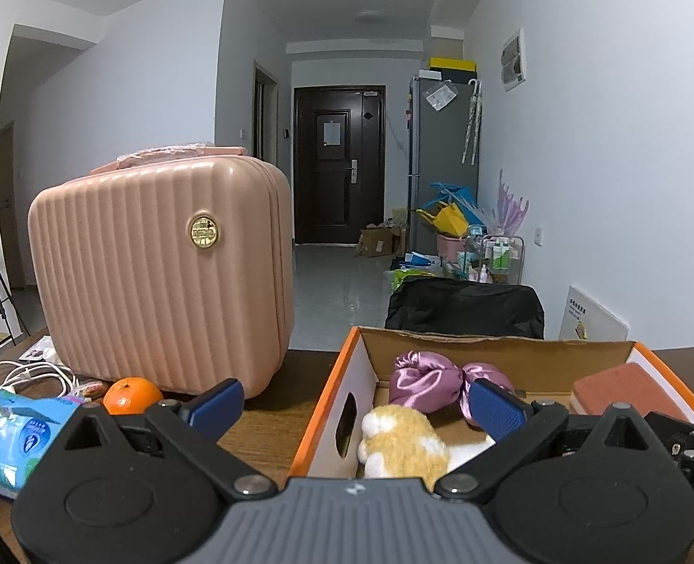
Give the pixel coordinates of the plush toy.

x=401, y=439

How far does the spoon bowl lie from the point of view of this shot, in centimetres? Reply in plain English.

I'd need a view that shows the spoon bowl, and this one doesn't.

